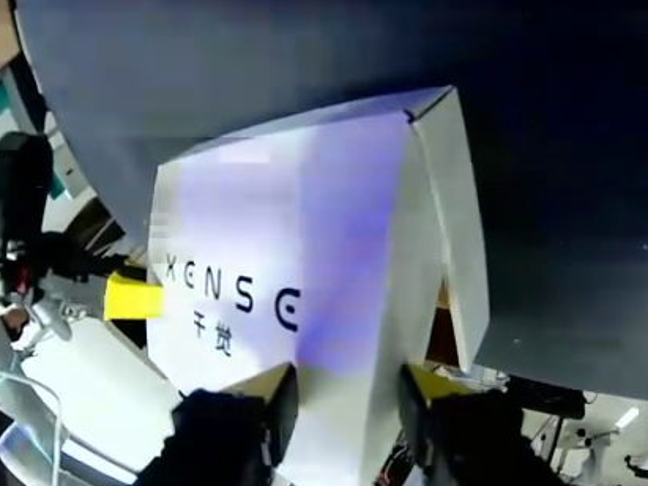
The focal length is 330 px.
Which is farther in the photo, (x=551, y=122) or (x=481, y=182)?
(x=481, y=182)

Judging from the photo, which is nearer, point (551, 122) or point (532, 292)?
point (551, 122)

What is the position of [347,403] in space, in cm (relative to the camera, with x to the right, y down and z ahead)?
(0.8, 5.8, 10.9)

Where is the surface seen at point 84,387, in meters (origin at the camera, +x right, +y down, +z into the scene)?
(-2.385, 1.414, 2.393)

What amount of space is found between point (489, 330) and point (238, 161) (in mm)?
179

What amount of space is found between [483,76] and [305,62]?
0.080 meters

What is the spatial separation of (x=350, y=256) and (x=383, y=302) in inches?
0.70

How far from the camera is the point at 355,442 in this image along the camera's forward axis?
10.9 centimetres

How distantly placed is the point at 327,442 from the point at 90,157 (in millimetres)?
583

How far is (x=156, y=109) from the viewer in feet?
0.773

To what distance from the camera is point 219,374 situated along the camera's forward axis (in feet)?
0.506

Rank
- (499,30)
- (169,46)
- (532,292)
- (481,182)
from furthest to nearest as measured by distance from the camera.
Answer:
(169,46) → (532,292) → (481,182) → (499,30)

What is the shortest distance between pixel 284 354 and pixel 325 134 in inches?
3.31

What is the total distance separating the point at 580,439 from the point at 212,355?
8.646 feet

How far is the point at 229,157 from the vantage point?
15.0 cm

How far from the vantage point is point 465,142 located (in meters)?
0.118

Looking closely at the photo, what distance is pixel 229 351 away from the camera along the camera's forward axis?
0.148m

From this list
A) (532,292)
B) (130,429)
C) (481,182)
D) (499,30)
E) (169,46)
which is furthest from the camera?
(130,429)

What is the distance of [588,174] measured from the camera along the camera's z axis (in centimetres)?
9.5

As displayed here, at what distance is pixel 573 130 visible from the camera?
0.089 metres

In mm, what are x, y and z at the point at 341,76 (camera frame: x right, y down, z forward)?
(7, -73, 132)

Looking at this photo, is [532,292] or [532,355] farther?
[532,355]

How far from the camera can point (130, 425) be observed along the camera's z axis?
8.847 feet
